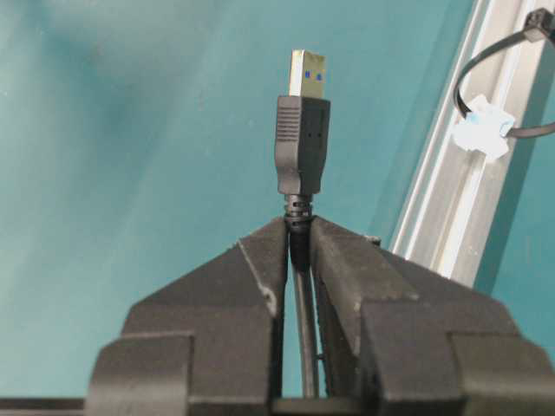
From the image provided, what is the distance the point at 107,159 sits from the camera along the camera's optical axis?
0.240 metres

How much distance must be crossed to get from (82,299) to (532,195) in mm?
201

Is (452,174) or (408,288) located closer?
(408,288)

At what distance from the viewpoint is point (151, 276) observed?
0.754 feet

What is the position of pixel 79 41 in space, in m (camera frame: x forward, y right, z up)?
(0.250, -0.087, 0.078)

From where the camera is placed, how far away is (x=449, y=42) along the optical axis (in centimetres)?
26.9

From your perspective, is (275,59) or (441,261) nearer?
(441,261)

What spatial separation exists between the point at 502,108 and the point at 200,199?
0.453ft

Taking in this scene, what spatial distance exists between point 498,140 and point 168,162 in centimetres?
13.5

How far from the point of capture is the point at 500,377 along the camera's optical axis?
67 millimetres

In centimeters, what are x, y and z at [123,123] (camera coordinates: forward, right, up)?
(24.4, -6.5, 4.0)

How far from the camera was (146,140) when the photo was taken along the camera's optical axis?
243 millimetres

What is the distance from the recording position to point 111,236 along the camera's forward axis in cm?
23.2

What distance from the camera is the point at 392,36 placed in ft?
0.874

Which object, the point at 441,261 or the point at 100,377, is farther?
the point at 441,261

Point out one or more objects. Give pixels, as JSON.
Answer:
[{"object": "wire", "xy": [302, 144]}]

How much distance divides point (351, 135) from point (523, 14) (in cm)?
9.8

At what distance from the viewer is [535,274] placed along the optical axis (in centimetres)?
24.8
